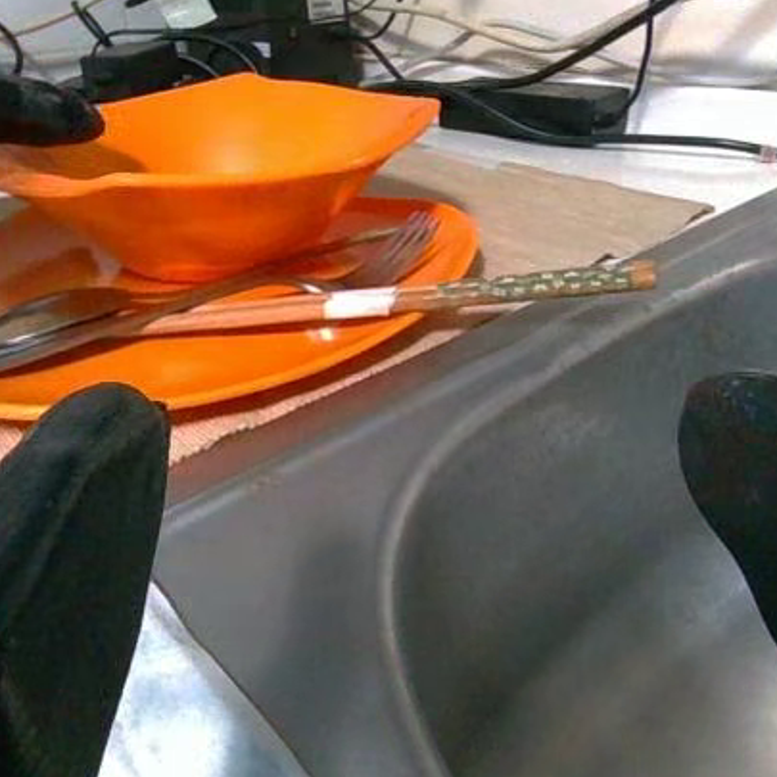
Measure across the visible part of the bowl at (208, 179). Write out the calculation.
Physical size ≈ 14.3 cm
Endpoints: (49, 215), (420, 132)
Size in pixels = √((420 − 49)² + (215 − 132)²) = 380 px
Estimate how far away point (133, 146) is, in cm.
38.3
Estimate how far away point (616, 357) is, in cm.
28.9
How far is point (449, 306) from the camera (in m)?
0.261
